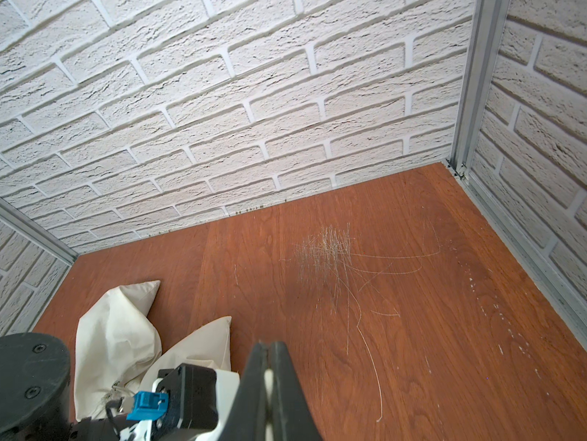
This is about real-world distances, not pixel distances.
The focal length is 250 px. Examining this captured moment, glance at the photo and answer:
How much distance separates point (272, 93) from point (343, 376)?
1.585ft

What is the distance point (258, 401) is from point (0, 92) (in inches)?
30.04

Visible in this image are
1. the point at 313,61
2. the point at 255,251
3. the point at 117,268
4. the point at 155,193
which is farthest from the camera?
the point at 117,268

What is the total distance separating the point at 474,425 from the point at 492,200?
0.387 m

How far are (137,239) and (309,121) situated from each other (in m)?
0.625

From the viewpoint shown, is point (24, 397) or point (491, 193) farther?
point (491, 193)

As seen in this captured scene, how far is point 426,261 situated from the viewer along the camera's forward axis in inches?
18.08

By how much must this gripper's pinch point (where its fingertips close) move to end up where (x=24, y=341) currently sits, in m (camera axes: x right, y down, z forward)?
(-0.162, 0.023, 0.045)

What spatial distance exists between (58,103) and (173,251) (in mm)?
402

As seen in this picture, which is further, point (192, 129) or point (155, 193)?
point (155, 193)

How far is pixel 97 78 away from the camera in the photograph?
0.447 meters

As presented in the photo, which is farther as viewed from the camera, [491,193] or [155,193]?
[155,193]

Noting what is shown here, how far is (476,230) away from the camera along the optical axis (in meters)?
0.473

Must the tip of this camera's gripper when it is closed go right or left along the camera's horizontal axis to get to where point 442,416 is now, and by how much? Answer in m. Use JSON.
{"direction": "right", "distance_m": 0.191}

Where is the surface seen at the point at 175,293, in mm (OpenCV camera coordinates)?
(-284, 163, 569)

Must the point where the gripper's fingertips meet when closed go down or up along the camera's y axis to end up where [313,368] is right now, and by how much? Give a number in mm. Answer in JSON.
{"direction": "down", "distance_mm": 167}

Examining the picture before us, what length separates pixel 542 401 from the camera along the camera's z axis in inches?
12.54

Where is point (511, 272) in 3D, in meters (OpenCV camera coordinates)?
(0.333, 0.074, 0.415)

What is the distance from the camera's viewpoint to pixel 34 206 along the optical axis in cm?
63.4

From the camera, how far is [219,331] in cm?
43.3

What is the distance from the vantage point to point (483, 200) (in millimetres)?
547

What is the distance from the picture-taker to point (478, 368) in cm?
35.0

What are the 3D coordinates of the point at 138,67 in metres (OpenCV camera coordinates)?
(-0.296, -0.272, 0.441)

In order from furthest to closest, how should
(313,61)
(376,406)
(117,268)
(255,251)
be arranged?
1. (117,268)
2. (255,251)
3. (313,61)
4. (376,406)

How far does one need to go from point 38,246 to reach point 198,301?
2.149 feet

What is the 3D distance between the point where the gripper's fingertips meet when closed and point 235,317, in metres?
0.426

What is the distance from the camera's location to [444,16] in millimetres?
438
